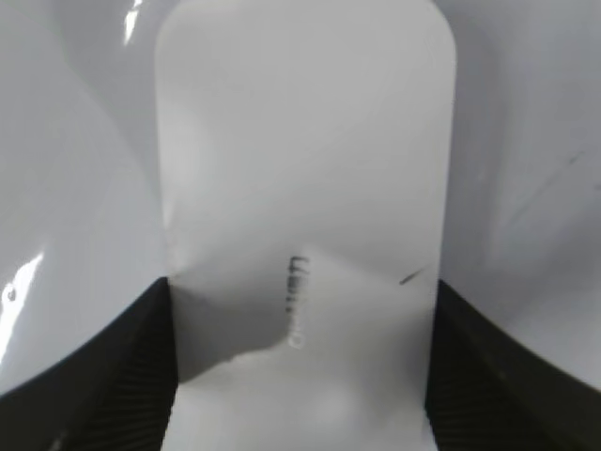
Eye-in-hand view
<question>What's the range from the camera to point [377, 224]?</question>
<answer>9.7 cm</answer>
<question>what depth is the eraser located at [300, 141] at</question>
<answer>9.5 cm</answer>
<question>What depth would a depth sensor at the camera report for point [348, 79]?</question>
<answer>9.1 cm</answer>
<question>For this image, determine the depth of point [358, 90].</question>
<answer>9.2 cm</answer>
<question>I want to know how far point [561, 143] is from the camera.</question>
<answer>11.3 cm</answer>
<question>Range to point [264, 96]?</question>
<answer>9.4 cm</answer>
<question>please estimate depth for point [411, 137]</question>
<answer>9.3 cm</answer>
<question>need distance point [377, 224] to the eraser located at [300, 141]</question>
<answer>2.4 cm</answer>
